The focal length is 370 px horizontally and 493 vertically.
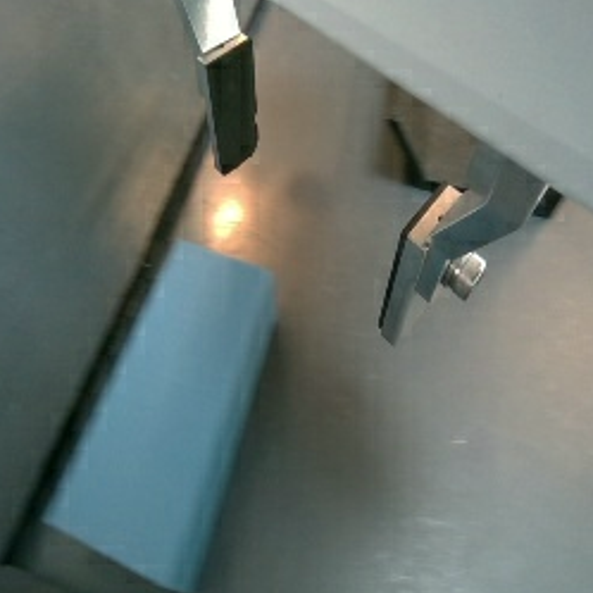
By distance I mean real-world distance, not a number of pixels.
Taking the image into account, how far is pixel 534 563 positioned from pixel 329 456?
0.285 feet

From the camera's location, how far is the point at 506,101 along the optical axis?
0.060m

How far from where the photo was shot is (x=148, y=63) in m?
0.226

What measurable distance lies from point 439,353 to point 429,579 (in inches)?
3.05

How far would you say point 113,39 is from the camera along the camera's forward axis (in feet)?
0.696

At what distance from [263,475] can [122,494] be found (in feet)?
0.190

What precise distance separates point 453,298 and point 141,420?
0.160 metres

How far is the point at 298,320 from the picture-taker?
7.71 inches

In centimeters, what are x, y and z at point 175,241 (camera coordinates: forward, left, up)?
(21.8, 7.2, 2.4)

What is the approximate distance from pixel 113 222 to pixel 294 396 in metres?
0.117

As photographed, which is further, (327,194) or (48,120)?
(327,194)

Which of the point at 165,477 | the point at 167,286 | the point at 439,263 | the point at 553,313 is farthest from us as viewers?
the point at 553,313

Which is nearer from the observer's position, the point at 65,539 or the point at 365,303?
the point at 65,539

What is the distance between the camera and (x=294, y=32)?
0.311m

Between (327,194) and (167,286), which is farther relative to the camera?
(327,194)

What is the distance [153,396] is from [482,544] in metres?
0.141

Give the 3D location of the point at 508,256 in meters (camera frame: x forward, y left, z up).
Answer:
(0.213, -0.121, 0.017)

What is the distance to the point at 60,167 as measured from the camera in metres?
0.180

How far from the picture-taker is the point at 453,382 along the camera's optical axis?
181 mm

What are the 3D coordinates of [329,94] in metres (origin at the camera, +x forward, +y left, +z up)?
(0.275, -0.025, 0.113)

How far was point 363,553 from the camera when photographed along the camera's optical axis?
150 millimetres

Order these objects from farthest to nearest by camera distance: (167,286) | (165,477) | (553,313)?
(553,313)
(167,286)
(165,477)

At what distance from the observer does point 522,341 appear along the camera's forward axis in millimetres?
191
